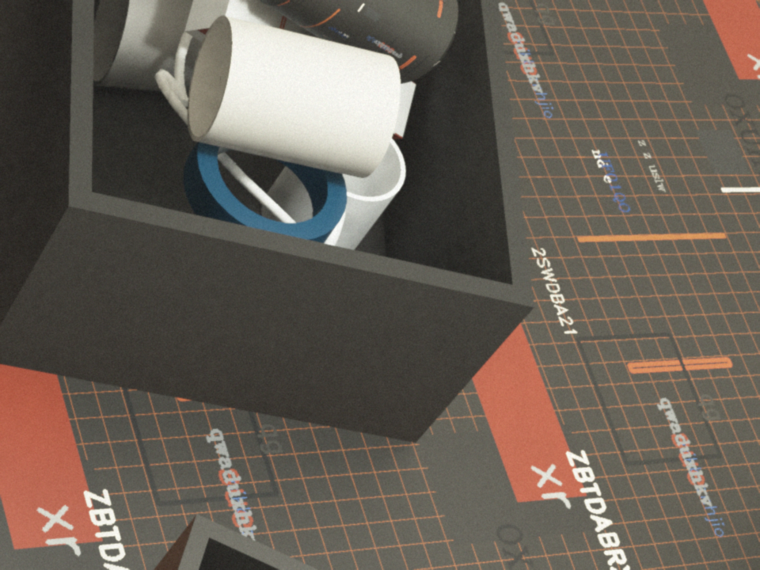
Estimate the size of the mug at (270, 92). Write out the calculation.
True size ≈ 13.6 cm
Edge pixels: (192, 74), (395, 121)
Apparent size = √((395 - 192)² + (121 - 74)²) = 208 px
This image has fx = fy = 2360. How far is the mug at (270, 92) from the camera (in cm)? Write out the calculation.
Depth = focal length × true size / apparent size = 2360 × 13.6 / 208 = 154.3 cm
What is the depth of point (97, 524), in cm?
143.8
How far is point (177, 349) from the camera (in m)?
1.47
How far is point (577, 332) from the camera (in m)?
1.70
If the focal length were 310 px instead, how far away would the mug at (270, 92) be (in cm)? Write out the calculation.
Depth = focal length × true size / apparent size = 310 × 13.6 / 208 = 20.3 cm
